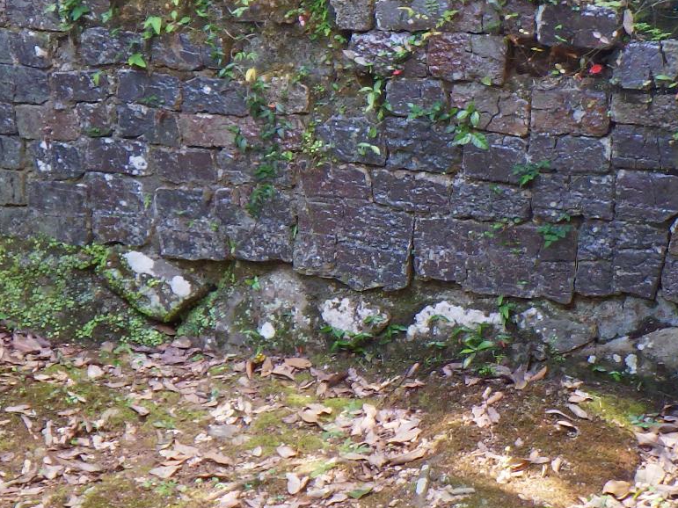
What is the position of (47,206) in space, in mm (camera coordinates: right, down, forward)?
(-1475, -239, 5721)

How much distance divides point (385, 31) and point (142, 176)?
4.71ft

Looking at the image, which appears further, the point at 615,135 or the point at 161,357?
the point at 161,357

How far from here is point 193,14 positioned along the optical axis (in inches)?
205

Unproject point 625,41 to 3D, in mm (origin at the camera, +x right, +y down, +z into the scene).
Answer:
(1162, -861, 4563)

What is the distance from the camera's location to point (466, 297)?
510cm

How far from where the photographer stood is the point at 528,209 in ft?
16.0

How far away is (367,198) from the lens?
512 centimetres

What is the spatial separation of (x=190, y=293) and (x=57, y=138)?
39.9 inches

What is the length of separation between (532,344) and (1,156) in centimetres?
280

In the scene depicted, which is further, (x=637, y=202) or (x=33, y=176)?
(x=33, y=176)

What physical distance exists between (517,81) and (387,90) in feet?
1.89

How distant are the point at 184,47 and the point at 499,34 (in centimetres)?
149

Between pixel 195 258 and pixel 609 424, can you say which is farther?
pixel 195 258

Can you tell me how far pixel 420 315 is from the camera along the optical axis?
5182 millimetres

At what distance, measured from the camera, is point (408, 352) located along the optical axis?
206 inches

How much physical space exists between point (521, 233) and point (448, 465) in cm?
111

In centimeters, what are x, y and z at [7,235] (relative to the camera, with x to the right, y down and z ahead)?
(-171, -9, 583)

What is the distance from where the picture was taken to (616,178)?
4.72 m

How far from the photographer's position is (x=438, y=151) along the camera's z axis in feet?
16.2

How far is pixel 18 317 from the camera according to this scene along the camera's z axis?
19.0 feet
